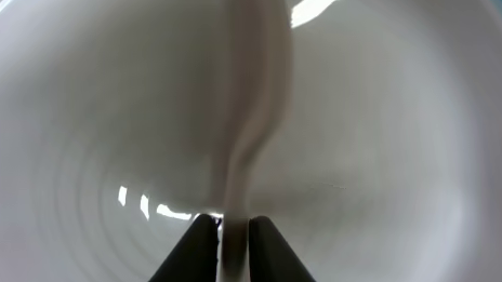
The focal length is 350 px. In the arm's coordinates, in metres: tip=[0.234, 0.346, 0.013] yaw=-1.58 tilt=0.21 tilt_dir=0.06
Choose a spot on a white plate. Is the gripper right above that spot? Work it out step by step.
White plate: at (53, 56)
Where the gripper would land: (231, 224)
Gap right in the picture ≈ -0.050 m
Gap up in the picture ≈ 0.047 m
Picture right, in the arm's axes = (cos(yaw), sin(yaw)) = (cos(-1.58), sin(-1.58)) = (-0.009, -1.000)
Picture up, in the arm's axes = (-sin(yaw), cos(yaw)) = (1.000, -0.009)
Move = gap right × picture right + gap up × picture up = -0.050 × (-0.009, -1.000) + 0.047 × (1.000, -0.009) = (0.047, 0.050) m
New position = tip + move = (0.234, 0.346) + (0.047, 0.050) = (0.281, 0.396) m
Distance to move = √(0.047² + 0.050²) = 0.069 m
Lined up (within 0.02 m)? 0.069 ≥ 0.02, so no
